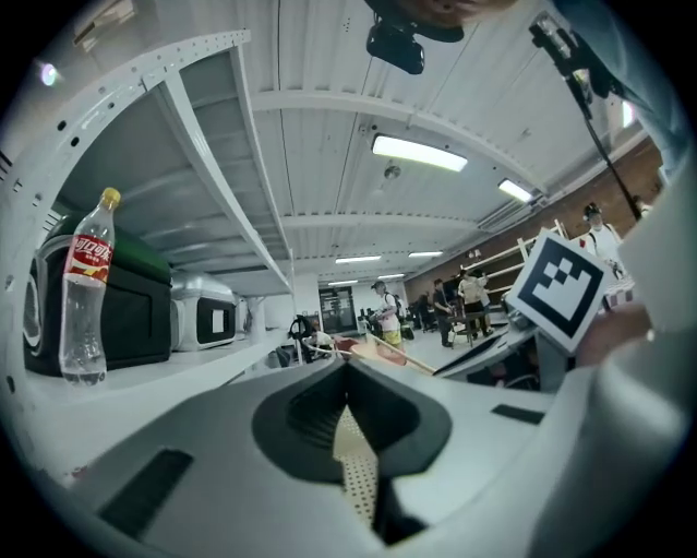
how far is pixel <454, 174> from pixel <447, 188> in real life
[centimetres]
36.5 centimetres.
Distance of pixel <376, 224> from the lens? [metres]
3.059 metres.
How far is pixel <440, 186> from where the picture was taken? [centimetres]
236.8 centimetres.
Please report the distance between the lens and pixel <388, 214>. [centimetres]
308.5 centimetres.
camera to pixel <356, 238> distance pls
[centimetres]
387.8 centimetres.
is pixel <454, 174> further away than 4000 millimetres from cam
No.
